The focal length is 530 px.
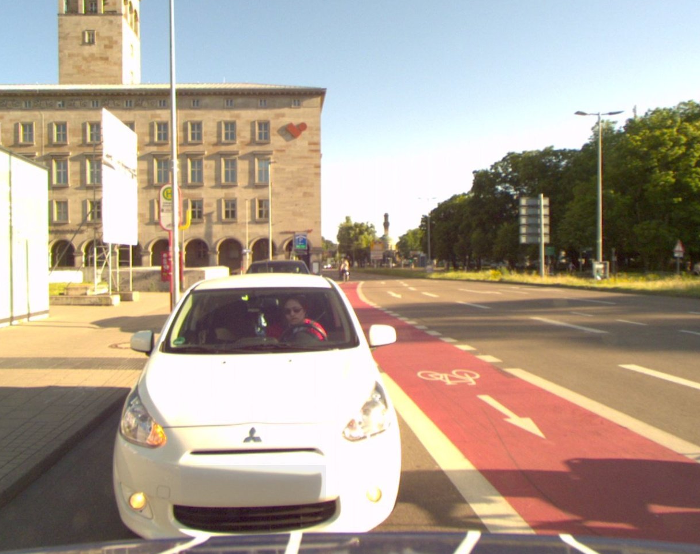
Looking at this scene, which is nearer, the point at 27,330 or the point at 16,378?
the point at 16,378

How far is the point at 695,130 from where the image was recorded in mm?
54539

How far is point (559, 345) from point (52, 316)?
1353 centimetres

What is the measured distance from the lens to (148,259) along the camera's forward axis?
53856 mm

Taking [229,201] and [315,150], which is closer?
[315,150]

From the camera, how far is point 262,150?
54817mm

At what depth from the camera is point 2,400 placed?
5.92m

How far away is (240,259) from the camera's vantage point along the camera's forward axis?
58500mm

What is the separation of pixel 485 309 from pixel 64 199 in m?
50.2

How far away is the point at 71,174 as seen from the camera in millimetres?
52457

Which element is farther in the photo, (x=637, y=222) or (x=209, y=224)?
(x=637, y=222)

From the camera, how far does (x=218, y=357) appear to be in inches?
182

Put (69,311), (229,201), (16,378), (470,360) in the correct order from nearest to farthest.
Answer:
(16,378)
(470,360)
(69,311)
(229,201)

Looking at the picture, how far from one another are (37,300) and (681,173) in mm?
57453

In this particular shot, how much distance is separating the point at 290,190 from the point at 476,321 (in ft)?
143

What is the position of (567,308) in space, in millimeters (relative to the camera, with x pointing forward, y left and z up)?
(17037, -6564, -948)

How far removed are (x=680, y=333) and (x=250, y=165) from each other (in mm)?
48588

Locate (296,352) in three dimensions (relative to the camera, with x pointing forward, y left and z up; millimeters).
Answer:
(4479, 491, -635)

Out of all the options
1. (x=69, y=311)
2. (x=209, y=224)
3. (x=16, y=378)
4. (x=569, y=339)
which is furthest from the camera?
(x=209, y=224)

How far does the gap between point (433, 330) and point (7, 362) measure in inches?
348

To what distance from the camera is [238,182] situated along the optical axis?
54678 mm

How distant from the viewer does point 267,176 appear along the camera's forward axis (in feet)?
197

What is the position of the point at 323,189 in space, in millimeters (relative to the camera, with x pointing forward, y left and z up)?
(56107, 3213, 9374)
